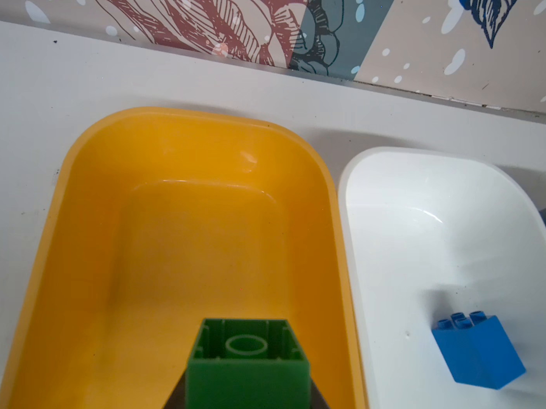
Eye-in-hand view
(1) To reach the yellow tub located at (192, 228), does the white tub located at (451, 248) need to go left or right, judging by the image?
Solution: Left
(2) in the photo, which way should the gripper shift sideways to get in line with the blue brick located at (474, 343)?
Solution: Right
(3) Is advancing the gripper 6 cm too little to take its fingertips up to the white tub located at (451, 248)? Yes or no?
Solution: Yes
